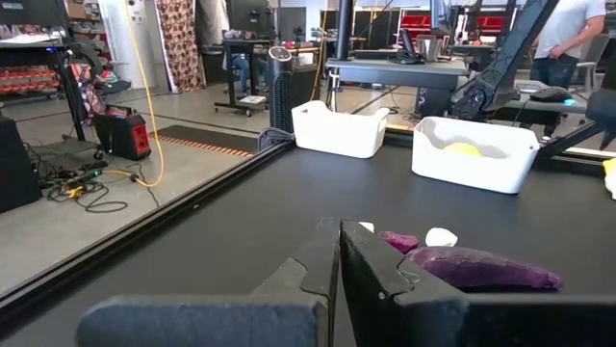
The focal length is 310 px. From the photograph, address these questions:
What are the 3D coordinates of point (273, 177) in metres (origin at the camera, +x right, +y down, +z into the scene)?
(-0.067, 0.002, 0.573)

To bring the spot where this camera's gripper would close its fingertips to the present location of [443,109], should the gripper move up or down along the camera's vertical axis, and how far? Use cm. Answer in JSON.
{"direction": "up", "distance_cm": 25.9}

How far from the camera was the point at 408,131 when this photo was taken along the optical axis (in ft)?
2.528

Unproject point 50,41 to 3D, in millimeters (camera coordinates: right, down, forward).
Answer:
(-1986, -1028, 2355)

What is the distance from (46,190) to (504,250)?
298.8 cm

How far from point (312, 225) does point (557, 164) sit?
0.543 meters

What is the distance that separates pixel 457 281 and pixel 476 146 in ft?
1.405

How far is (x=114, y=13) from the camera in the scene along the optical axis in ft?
14.338

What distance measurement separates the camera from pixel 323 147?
0.681 meters

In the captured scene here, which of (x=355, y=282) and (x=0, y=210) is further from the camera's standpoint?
(x=0, y=210)

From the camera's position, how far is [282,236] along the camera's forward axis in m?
0.412

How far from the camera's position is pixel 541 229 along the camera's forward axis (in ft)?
1.420

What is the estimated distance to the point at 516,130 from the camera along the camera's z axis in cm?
58.6

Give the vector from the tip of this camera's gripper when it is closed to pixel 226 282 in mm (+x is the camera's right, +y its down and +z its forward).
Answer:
(-100, 95, 225)

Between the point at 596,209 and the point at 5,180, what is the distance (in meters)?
2.863

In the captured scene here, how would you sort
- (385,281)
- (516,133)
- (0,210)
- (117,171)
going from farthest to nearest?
(117,171) → (0,210) → (516,133) → (385,281)

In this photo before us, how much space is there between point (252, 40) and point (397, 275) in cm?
346.7

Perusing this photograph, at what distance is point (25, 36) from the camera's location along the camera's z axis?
2315 mm

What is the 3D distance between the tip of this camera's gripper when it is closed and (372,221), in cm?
35.2

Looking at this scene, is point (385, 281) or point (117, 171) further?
point (117, 171)

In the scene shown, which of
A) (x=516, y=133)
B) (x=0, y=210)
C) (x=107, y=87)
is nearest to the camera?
(x=516, y=133)

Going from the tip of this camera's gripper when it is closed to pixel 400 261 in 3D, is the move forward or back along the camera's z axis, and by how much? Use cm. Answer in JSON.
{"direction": "back", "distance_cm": 3.7}

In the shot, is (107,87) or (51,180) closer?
(51,180)

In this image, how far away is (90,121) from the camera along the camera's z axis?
3165 millimetres

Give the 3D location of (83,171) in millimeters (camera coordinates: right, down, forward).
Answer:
(-1947, -48, 2643)

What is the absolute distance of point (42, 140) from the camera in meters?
3.055

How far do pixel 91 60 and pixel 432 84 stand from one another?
2.788 meters
